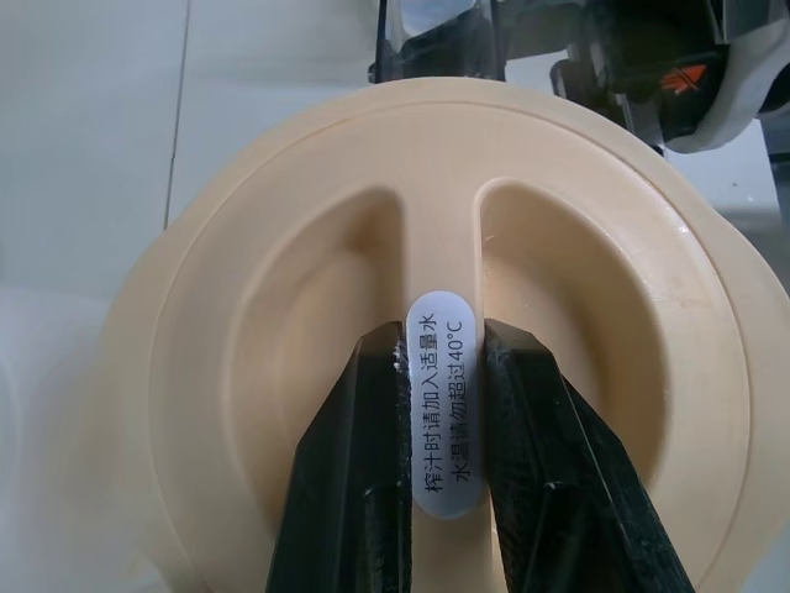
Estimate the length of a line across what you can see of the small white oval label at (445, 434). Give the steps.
Real span: about 4.1 cm
Endpoints: (439, 290), (449, 517)
Span in pixels = sqrt((449 - 439)^2 + (517 - 290)^2) = 227 px
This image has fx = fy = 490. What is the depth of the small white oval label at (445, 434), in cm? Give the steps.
Depth = focal length * real span / span in pixels = 490 * 4.1 / 227 = 8.9 cm
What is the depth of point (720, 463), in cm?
8.7
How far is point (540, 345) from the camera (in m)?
0.082
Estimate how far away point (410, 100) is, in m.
0.108
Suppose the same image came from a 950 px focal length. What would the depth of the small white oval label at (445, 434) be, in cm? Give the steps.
Depth = focal length * real span / span in pixels = 950 * 4.1 / 227 = 17.2 cm
